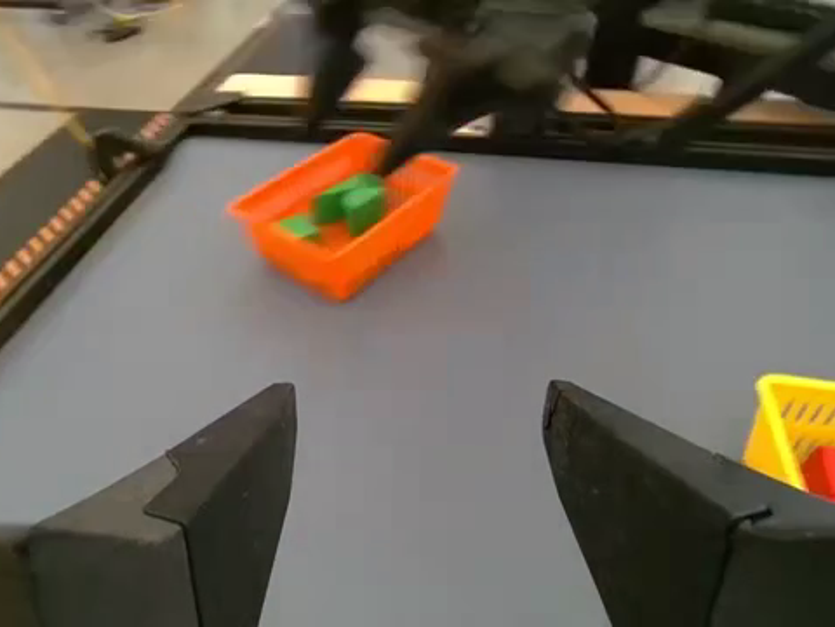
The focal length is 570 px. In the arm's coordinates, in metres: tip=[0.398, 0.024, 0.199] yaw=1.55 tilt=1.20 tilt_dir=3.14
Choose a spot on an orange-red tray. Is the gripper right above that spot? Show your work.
Orange-red tray: pixel (340, 220)
Spot straight below the gripper: below the image
Error right in the image ≈ -0.043 m
Error up in the image ≈ 0.355 m
Image right, in the arm's axes = (cos(yaw), sin(yaw)) = (cos(1.55), sin(1.55)) = (0.021, 1.000)
Image up, in the arm's axes = (-sin(yaw), cos(yaw)) = (-1.000, 0.021)
Move = error right × image right + error up × image up = -0.043 × (0.021, 1.000) + 0.355 × (-1.000, 0.021) = (-0.356, -0.036) m
Goal = tip + move = (0.398, 0.024) + (-0.356, -0.036) = (0.042, -0.012) m
Distance to move = √((-0.356)² + (-0.036)²) = 0.358 m
Lined up (within 0.02 m)? 0.358 ≥ 0.02, so no
